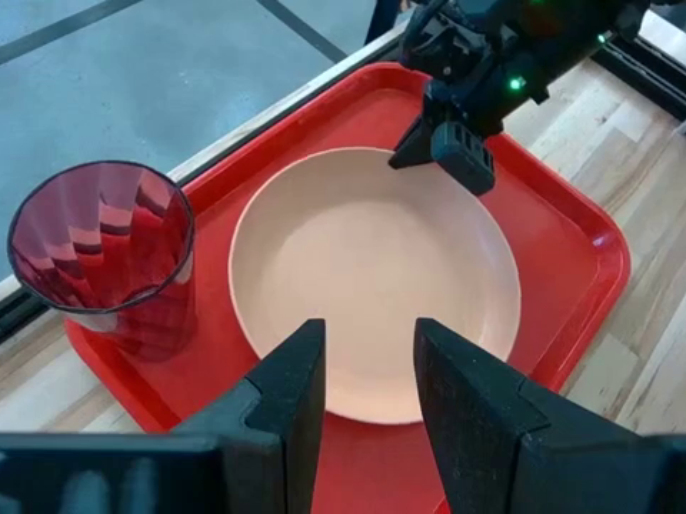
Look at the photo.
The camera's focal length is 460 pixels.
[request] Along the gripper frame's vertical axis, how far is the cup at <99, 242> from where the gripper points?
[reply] down: 3.3 cm
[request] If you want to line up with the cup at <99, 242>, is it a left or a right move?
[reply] left
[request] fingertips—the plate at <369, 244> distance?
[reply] 32.9 cm
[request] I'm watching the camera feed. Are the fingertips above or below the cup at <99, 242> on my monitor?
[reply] below
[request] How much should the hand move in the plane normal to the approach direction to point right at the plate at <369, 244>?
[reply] right: 2.2 cm, down: 7.9 cm
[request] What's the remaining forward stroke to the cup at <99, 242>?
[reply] 18.2 cm
